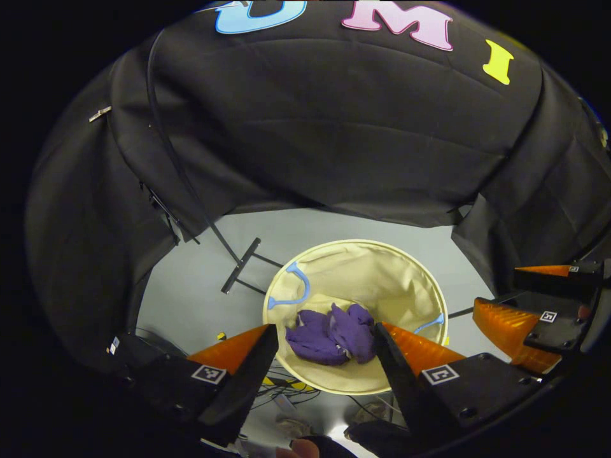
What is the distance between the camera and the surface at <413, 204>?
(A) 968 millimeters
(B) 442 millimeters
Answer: A
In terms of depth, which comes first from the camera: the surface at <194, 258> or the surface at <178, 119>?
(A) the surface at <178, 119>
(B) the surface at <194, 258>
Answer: A
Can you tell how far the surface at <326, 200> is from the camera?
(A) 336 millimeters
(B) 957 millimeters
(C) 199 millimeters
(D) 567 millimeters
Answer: B
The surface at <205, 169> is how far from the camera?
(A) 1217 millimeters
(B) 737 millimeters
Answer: B
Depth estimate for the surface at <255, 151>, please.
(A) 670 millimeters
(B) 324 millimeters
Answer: A
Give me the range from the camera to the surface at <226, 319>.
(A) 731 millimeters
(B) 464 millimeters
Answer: A
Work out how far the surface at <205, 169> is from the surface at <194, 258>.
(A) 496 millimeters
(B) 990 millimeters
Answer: A
